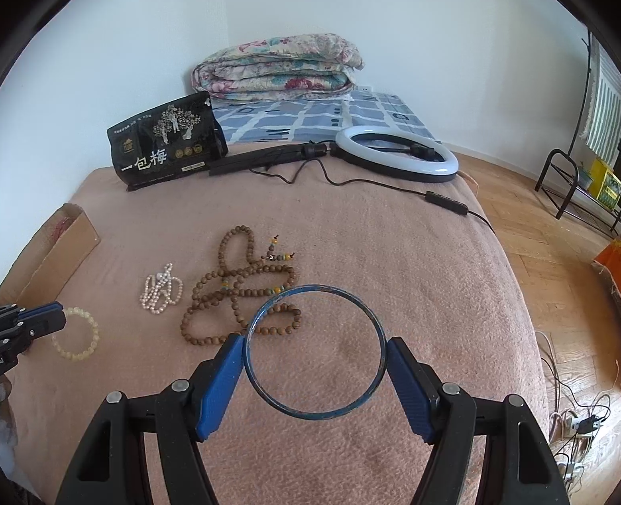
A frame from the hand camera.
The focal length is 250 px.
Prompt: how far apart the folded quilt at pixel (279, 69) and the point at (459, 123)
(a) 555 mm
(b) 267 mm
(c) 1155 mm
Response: (c) 1155 mm

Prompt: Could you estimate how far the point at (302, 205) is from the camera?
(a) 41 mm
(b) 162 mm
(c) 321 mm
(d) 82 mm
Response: (c) 321 mm

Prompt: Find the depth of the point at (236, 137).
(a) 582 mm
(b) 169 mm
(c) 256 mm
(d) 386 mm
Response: (a) 582 mm

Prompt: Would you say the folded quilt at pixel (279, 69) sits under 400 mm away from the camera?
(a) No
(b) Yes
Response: (a) No

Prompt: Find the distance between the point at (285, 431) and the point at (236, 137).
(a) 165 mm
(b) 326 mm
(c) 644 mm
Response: (c) 644 mm

